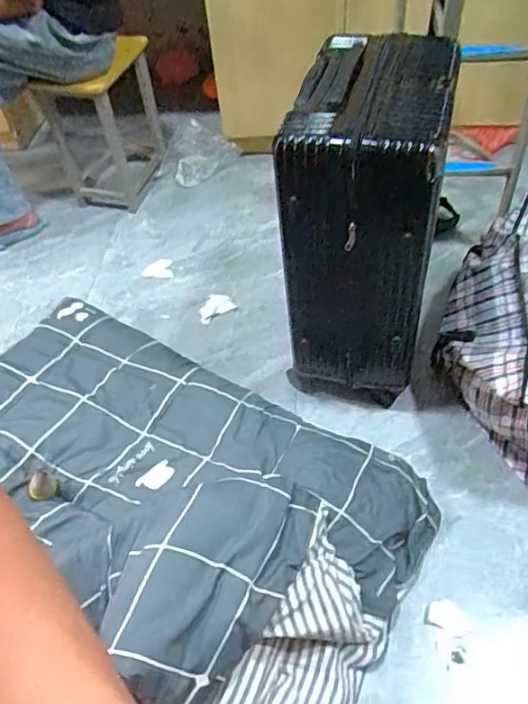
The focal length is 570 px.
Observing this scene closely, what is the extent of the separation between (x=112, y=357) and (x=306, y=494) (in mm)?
570

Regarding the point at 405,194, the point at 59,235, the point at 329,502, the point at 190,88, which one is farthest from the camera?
the point at 190,88

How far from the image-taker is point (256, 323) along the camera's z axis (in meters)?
1.466

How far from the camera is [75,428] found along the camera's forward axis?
1.178 meters

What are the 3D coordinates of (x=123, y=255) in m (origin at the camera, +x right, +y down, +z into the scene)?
(-0.412, -0.284, 1.667)

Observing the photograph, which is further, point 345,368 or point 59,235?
point 59,235

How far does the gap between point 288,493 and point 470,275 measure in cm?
64.7

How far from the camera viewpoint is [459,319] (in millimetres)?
1215

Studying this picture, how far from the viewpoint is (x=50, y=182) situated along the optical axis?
196.7 cm

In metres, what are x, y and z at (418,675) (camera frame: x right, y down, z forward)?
(0.254, 0.531, 0.934)

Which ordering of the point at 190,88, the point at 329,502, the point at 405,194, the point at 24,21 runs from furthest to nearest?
the point at 190,88, the point at 24,21, the point at 329,502, the point at 405,194

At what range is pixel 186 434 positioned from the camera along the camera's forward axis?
1.154 m

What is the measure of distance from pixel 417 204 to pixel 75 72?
42.28 inches

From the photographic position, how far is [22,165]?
203.8cm

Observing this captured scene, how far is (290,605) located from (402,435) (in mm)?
480

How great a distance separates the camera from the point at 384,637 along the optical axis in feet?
3.123

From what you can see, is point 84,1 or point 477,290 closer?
point 477,290

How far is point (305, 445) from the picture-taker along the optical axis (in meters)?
1.082

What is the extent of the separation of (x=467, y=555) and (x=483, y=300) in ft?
1.660

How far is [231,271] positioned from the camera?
5.206 ft

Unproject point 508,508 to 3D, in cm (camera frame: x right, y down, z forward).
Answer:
(47.1, 30.1, 109.5)

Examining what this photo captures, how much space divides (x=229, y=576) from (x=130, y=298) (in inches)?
35.58
